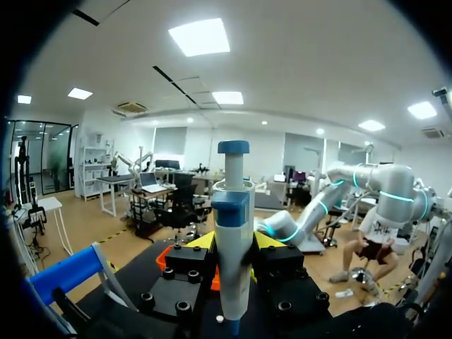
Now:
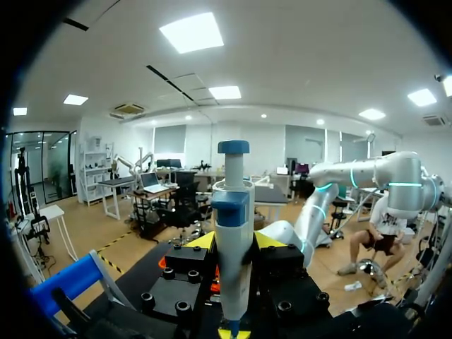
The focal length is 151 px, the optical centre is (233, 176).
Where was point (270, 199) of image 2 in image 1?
[266, 205]
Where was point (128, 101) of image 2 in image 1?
[132, 99]
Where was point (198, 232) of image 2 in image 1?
[193, 233]
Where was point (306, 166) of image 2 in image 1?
[303, 174]
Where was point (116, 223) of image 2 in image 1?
[112, 220]
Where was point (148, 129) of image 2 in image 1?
[149, 129]
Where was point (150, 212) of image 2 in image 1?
[147, 212]
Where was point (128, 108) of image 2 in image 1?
[131, 106]
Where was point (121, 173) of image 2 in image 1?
[119, 170]
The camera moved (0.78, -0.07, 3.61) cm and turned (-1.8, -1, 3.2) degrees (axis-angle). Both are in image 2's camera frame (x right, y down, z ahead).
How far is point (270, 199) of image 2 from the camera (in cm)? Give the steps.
Same point in image 1: (266, 205)
Lens distortion: small
Without the rotation = (266, 205) rotated by (1.8, 1, -3.2) degrees = (270, 198)
Parallax in y = 198 - 199 = -1 px, too small to triangulate
Depth by eye ≈ 183.2 cm
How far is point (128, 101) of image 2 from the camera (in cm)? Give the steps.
Same point in image 1: (132, 99)
Lens distortion: too large to triangulate
Depth by eye ≈ 260.2 cm
